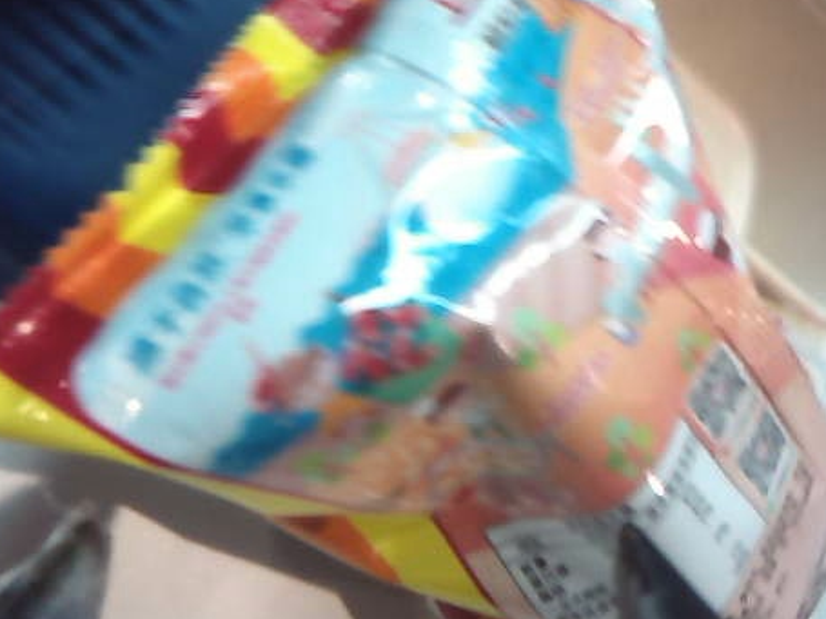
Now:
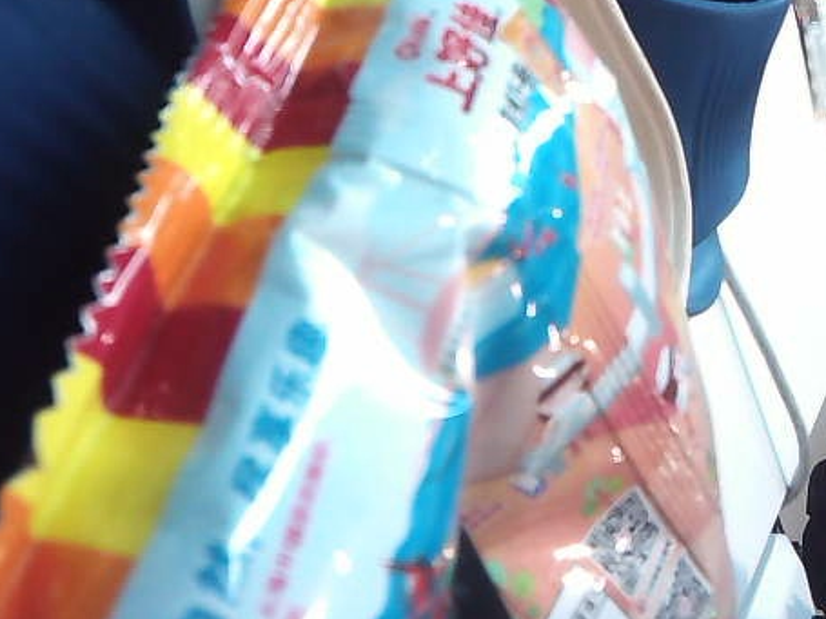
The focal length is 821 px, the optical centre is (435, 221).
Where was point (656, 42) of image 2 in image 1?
out of view
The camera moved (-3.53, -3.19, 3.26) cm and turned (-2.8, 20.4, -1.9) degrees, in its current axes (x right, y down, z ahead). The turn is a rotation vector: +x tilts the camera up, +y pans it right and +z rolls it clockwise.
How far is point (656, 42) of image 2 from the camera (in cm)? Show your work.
Match in image 1: out of view, so can't triangulate
Depth ≈ 27.3 cm
